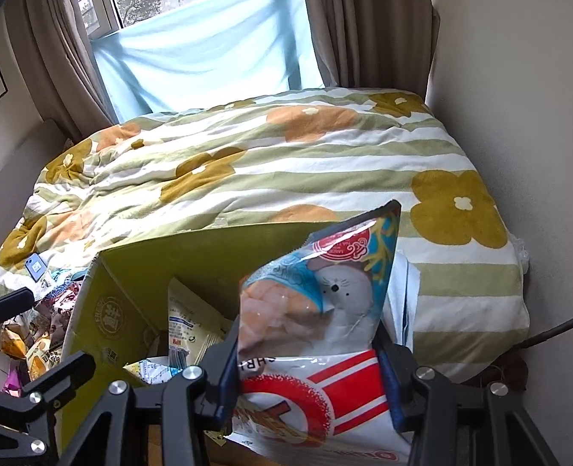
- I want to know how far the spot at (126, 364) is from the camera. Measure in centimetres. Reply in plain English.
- Looking through the camera, the spot at (126, 364) is about 20.7cm away.
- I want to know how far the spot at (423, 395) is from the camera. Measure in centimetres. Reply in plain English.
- Looking through the camera, the spot at (423, 395) is about 6.2cm away.
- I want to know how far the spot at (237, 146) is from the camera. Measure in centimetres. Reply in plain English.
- Looking through the camera, the spot at (237, 146) is about 78.6cm away.
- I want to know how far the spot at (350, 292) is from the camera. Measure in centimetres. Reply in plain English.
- Looking through the camera, the spot at (350, 292) is about 9.3cm away.
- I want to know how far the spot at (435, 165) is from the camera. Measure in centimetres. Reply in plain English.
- Looking through the camera, the spot at (435, 165) is about 59.8cm away.
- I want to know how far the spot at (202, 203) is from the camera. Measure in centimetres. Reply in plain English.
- Looking through the camera, the spot at (202, 203) is about 65.0cm away.
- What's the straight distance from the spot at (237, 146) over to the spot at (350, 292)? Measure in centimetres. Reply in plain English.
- The vector from the spot at (237, 146) to the spot at (350, 292) has a length of 77.4cm.
